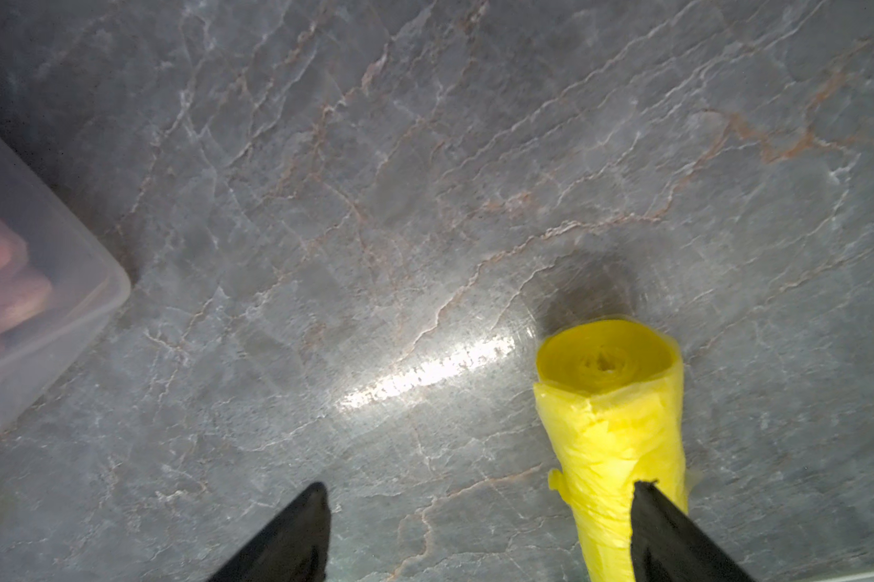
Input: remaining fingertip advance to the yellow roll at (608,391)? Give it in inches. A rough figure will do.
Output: About 1 in along the axis.
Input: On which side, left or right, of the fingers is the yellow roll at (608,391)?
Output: Right for the yellow roll at (608,391).
